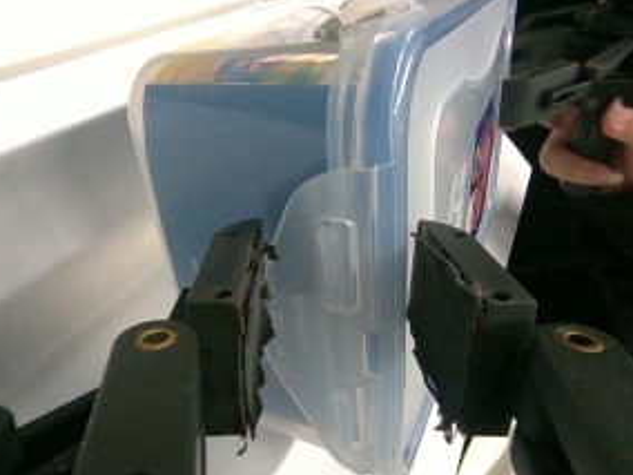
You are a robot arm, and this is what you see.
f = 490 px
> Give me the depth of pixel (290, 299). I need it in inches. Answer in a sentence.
Pixel (290, 299) lies at roughly 4.7 inches from the camera.
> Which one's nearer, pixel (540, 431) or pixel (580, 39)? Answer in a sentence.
Between pixel (540, 431) and pixel (580, 39), the one more in the foreground is pixel (540, 431).
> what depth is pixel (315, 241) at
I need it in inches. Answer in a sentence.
Measured from the camera, pixel (315, 241) is 4.1 inches away.
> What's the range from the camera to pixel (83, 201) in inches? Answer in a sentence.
The estimated depth of pixel (83, 201) from the camera is 6.9 inches.
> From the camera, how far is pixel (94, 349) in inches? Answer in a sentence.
From where the picture was taken, pixel (94, 349) is about 6.0 inches away.
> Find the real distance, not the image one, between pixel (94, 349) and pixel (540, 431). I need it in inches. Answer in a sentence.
Taking depth into account, pixel (94, 349) and pixel (540, 431) are 5.3 inches apart.
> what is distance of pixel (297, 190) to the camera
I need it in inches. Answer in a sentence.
The distance from the camera to pixel (297, 190) is 4.0 inches.
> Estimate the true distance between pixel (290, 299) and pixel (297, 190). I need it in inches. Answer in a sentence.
Going straight from pixel (290, 299) to pixel (297, 190) covers 1.2 inches.
